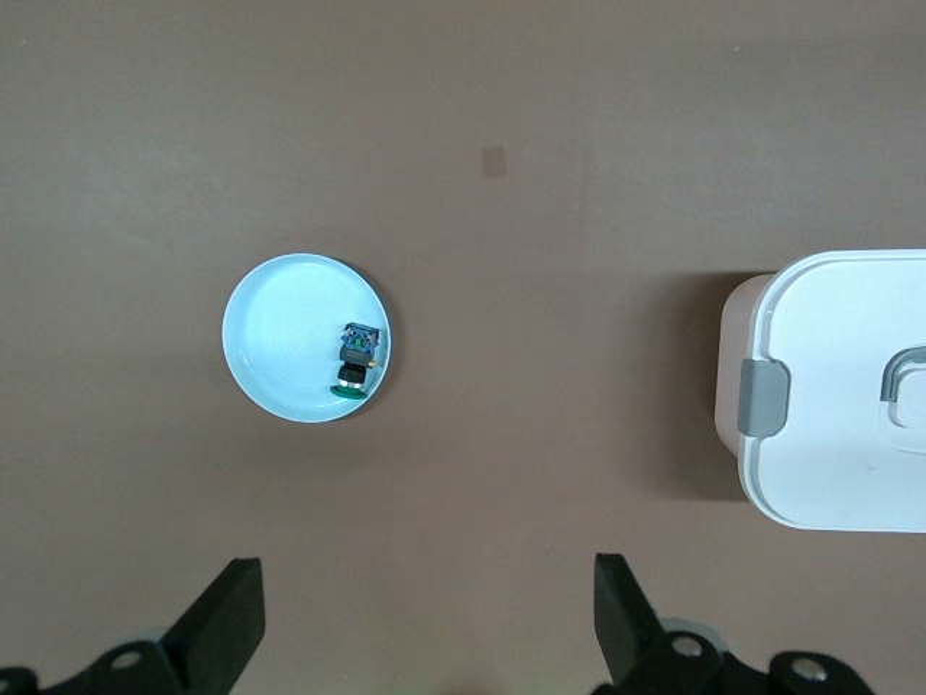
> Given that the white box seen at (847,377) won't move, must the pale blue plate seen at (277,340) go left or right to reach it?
right
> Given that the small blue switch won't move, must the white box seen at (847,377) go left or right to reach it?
left
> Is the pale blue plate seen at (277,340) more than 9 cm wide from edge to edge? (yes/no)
yes
